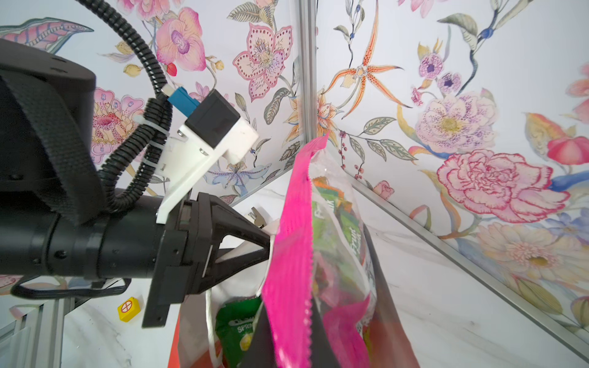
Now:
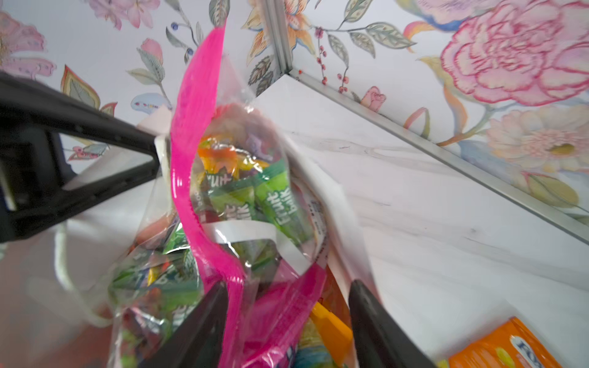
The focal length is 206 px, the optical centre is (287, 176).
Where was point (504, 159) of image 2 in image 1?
[495, 260]
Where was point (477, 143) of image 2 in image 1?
[471, 242]
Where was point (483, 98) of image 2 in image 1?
[471, 208]
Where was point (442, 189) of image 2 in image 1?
[443, 279]
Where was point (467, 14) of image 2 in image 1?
[453, 151]
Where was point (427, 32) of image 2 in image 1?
[425, 154]
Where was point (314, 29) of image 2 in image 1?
[339, 131]
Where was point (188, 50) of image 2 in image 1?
hidden
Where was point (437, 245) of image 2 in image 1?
[440, 333]
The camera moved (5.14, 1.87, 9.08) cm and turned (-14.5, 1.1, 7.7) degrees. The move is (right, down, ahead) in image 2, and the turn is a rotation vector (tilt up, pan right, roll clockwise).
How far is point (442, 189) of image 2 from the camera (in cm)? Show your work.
In image 1: (443, 279)
Lens distortion: small, but non-square pixels can throw off triangulation
Depth by eye ≈ 34.8 cm
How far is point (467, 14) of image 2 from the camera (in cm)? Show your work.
In image 1: (453, 151)
Lens distortion: small, but non-square pixels can throw off triangulation
Depth by eye ≈ 26.8 cm
